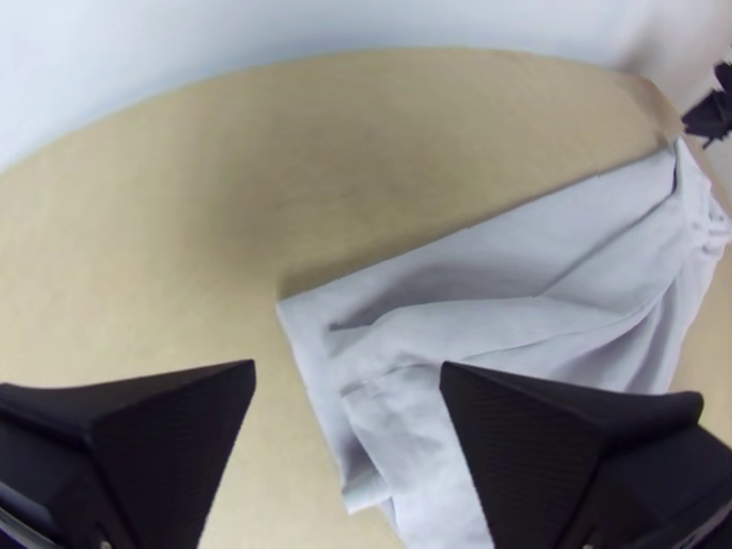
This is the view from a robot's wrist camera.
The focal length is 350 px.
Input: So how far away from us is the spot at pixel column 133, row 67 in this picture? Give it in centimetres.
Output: ~19.2 cm.
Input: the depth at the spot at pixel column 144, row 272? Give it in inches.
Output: ~6.8 in.
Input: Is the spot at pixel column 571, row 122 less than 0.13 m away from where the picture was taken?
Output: No.
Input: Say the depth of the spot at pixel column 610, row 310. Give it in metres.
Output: ~0.216 m.
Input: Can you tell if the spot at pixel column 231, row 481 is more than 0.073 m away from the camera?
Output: Yes.
